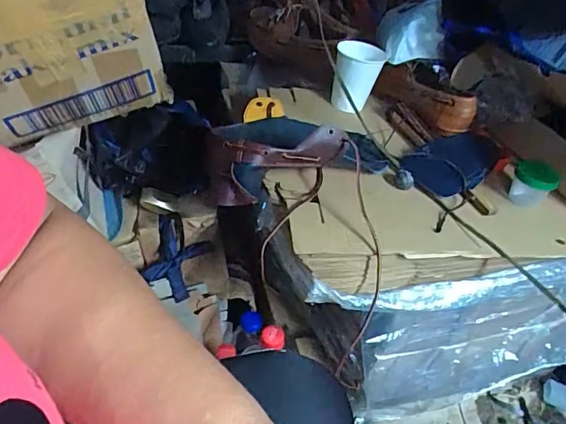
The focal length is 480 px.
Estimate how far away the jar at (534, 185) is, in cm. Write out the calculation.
Edge pixels: (511, 183), (559, 182)
True span ≈ 6.0 cm
Span in pixels = √((559 − 511)² + (183 − 182)²) = 48 px
Distance from the camera = focal length × true span / span in pixels = 480 × 6.0 / 48 = 60.0 cm
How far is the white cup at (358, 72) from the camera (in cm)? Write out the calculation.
Edge pixels: (353, 40), (353, 113)
True span ≈ 11.0 cm
Span in pixels = 113 − 40 = 73 px
Distance from the camera = focal length × true span / span in pixels = 480 × 11.0 / 73 = 72.3 cm
